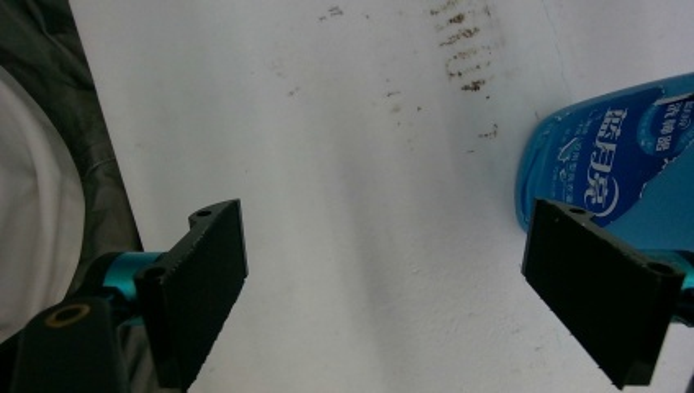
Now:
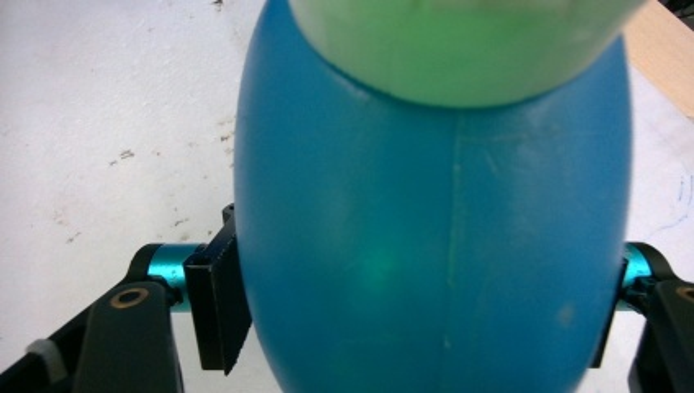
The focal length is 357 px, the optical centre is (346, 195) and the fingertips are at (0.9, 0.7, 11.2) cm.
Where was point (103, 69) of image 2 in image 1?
out of view
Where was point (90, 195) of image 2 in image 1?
[304, 50]
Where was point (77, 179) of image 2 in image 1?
[288, 30]
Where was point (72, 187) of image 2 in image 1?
[285, 38]
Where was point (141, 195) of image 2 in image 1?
[354, 59]
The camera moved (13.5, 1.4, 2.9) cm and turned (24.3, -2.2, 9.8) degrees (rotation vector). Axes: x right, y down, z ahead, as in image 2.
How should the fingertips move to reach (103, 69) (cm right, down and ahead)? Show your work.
Match in image 1: out of view, so can't triangulate
Depth by eye ≈ 26.2 cm
Right of the camera ≈ -18.0 cm
Down from the camera ≈ -9.4 cm
From the fingertips = (right, down, depth) − fingertips = (-18.0, -9.4, 26.2) − (0.9, 0.7, 11.2) = (-18.9, -10.1, 15.0) cm
Between the fingers? no
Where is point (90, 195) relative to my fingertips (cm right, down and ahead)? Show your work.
Match in image 1: (304, 50)
Lens distortion: small
With the camera's turn undone = (304, 50) rotated by (-24.3, 2.2, -9.8) degrees = (311, 216)
Shift in x = 311 − 90 = 221 px
Pixels from centre = 311 − 346 = -35 px
Depth = (focal length × move right − pixels from centre × move ahead) ÷ shift = (357 × 13.5 − (-35) × 2.9) ÷ 221 = (4819.5 − (-101.5)) ÷ 221 = 4921 ÷ 221 = 22.3 cm
Right of the camera = (x − centre x) × depth ÷ focal length = (90 − 346) × 22.3 ÷ 357 = -16.0 cm
Down from the camera = (y − centre y) × depth ÷ focal length = (195 − 195) × 22.3 ÷ 357 = 0.0 cm
From the fingertips = (right, down, depth) − fingertips = (-16.0, 0.0, 22.3) − (0.9, 0.7, 11.2) = (-16.9, -0.7, 11.1) cm
Between the fingers? no
